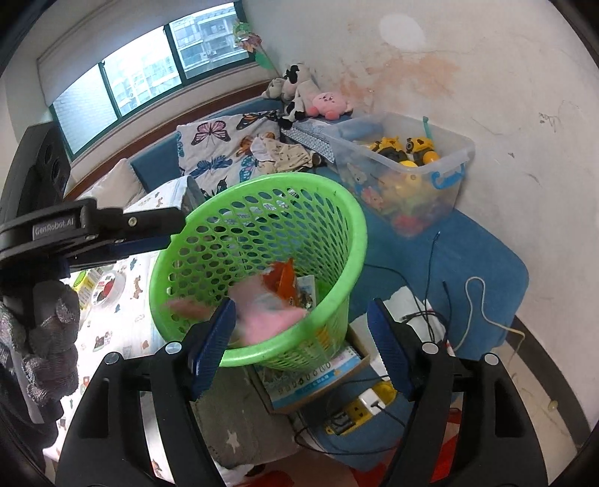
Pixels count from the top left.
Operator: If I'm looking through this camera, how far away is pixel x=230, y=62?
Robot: Roughly 60.4 inches from the viewpoint.
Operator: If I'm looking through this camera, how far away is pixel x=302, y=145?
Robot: Roughly 42.8 inches from the viewpoint.
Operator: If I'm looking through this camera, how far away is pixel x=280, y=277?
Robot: Roughly 14.5 inches from the viewpoint.
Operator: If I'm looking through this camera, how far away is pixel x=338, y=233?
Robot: Roughly 12.0 inches from the viewpoint.
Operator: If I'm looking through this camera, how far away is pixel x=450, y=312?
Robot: Roughly 16.9 inches from the viewpoint.
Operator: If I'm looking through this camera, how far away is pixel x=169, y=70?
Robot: Roughly 53.1 inches from the viewpoint.
